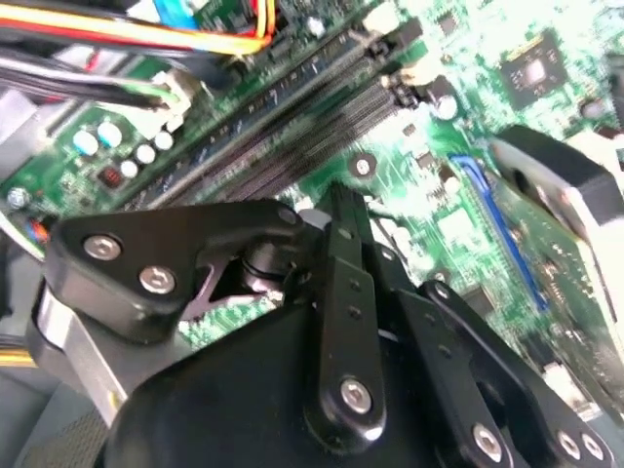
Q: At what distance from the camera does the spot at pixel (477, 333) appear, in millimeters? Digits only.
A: 108
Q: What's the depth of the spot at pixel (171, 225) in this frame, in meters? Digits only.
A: 0.090
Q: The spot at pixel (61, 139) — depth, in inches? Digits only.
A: 5.7
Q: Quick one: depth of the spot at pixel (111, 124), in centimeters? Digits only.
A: 13.6
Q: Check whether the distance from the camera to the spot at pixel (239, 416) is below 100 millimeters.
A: Yes
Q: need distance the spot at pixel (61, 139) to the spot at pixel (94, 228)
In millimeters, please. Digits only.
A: 91
